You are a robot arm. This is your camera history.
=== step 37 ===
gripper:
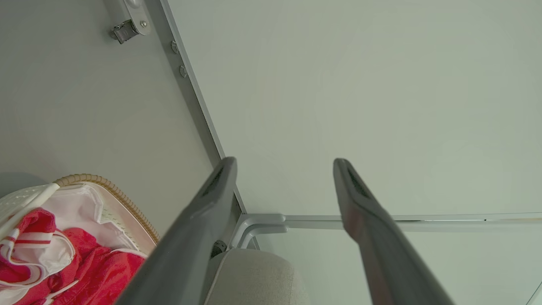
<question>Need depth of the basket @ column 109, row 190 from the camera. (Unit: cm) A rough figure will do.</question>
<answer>About 36 cm.</answer>
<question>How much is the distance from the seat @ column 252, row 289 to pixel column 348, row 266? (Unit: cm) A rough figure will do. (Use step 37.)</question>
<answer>I get 58 cm.</answer>
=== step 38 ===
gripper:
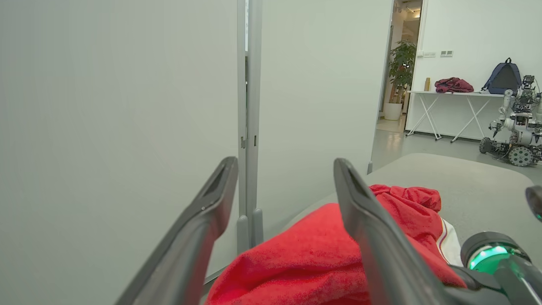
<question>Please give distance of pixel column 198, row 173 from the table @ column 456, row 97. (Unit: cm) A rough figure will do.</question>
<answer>I'd say 423 cm.</answer>
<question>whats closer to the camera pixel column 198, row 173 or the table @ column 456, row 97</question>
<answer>pixel column 198, row 173</answer>
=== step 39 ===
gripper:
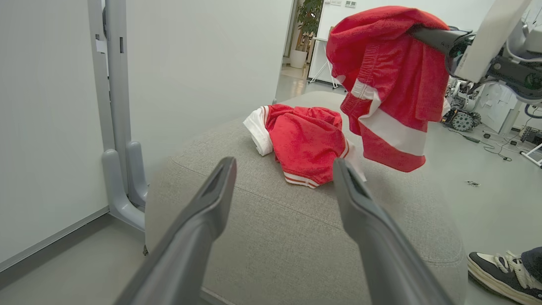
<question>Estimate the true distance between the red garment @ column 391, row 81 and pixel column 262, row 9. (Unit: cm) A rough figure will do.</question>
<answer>94 cm</answer>
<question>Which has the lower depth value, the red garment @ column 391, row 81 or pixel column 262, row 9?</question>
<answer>Should be the red garment @ column 391, row 81.</answer>
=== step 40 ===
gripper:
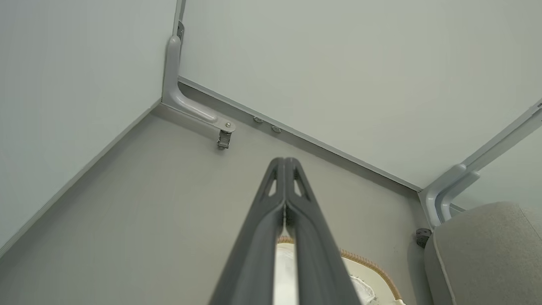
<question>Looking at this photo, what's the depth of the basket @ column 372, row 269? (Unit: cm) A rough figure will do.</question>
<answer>It's roughly 46 cm from the lens.</answer>
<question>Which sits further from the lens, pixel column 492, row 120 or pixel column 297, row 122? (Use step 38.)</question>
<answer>I'd go with pixel column 492, row 120.</answer>
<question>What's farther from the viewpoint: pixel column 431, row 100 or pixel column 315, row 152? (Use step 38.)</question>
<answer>Pixel column 431, row 100 is the more distant one.</answer>
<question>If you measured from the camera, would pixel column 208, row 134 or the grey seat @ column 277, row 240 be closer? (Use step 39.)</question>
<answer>The grey seat @ column 277, row 240, by the look of it.</answer>
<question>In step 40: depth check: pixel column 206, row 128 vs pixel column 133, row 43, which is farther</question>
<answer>Looks like pixel column 206, row 128.</answer>
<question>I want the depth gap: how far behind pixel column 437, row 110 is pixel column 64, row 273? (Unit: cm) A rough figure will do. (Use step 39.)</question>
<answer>Looks like 25 cm.</answer>
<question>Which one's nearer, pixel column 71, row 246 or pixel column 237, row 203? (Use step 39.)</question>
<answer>It's pixel column 237, row 203.</answer>
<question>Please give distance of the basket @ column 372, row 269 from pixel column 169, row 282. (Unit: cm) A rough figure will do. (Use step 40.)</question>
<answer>Roughly 39 cm in a straight line.</answer>
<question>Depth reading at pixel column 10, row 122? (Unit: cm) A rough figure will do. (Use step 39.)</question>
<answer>The camera is 41 cm from pixel column 10, row 122.</answer>
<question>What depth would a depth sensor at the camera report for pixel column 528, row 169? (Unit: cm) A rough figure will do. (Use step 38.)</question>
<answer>Close to 256 cm.</answer>
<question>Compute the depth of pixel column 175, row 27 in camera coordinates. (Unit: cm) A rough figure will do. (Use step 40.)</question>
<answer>Around 54 cm.</answer>
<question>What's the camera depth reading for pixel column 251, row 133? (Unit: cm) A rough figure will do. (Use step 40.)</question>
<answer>82 cm, roughly.</answer>
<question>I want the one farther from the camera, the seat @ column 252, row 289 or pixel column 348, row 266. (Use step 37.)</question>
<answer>Farther: pixel column 348, row 266</answer>
